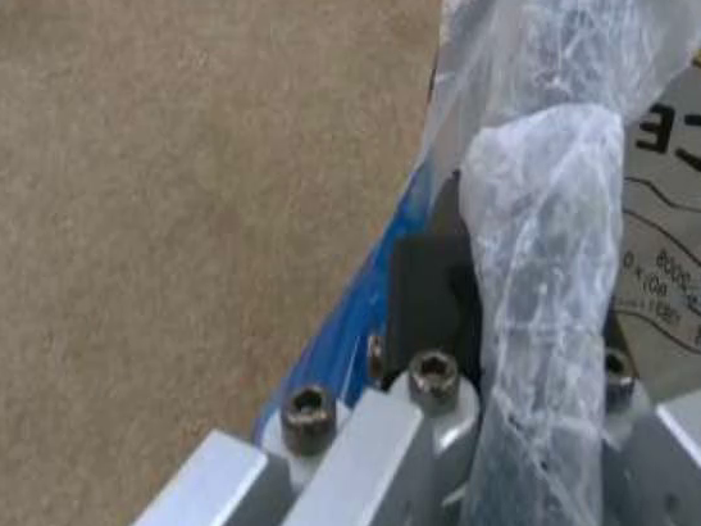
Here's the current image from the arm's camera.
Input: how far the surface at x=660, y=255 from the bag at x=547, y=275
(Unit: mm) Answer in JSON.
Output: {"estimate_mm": 151}
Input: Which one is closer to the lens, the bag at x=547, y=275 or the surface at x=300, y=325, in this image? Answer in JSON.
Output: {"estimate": "bag at x=547, y=275"}
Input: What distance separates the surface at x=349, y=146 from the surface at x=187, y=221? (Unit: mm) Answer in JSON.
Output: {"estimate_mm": 118}
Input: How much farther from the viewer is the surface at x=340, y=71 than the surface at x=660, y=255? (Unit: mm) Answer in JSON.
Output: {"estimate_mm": 262}
